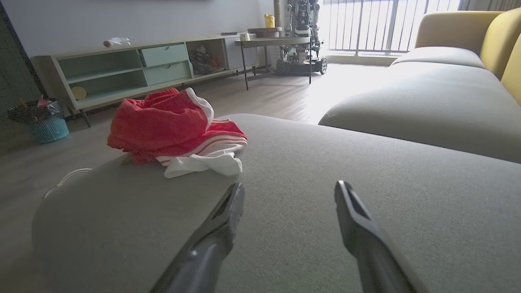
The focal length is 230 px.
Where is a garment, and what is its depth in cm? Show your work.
Location: (166, 129)
Edge pixels: (116, 113), (244, 145)
Apparent span = √((244 − 116)² + (145 − 113)²) = 132 px
Actual span ≈ 20.7 cm
Distance from the camera = focal length × actual span ÷ apparent span = 230 × 20.7 ÷ 132 = 36.1 cm
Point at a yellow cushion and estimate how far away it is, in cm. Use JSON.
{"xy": [506, 26], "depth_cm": 116.0}
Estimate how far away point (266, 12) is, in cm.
316.6
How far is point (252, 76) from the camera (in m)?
2.876
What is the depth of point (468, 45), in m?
1.865
